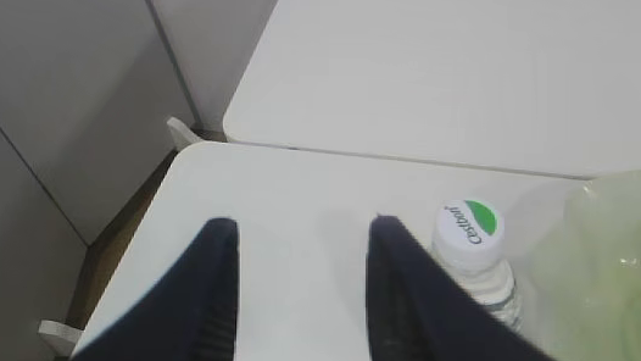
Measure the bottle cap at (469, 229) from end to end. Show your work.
Physical size ~ 3.3 cm
Edges: (464, 270), (473, 200)
Size in the image = sqrt((473 - 464)**2 + (270 - 200)**2) = 71 px
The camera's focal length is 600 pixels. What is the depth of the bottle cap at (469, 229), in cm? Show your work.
Depth = focal length * physical size / size in the image = 600 * 3.3 / 71 = 27.9 cm
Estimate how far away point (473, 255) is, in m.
0.270
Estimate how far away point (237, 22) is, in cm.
130.4
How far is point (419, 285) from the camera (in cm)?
9.0
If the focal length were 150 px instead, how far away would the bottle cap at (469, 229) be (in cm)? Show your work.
Depth = focal length * physical size / size in the image = 150 * 3.3 / 71 = 7.0 cm
